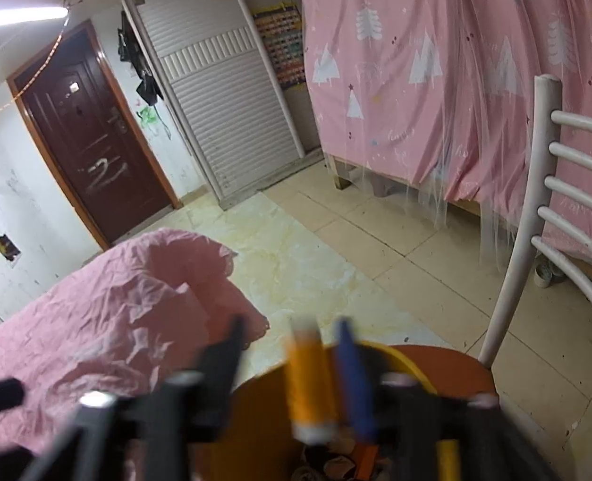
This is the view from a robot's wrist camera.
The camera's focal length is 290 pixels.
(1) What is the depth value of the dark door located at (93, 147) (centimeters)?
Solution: 200.7 cm
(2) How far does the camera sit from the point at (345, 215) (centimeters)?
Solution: 161.0 cm
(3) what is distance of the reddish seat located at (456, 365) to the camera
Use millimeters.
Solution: 390 mm
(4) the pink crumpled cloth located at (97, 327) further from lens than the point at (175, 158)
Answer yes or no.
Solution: no
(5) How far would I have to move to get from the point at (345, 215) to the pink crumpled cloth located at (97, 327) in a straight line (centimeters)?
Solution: 147.9 cm
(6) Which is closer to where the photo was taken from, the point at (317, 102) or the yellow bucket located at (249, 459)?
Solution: the yellow bucket located at (249, 459)
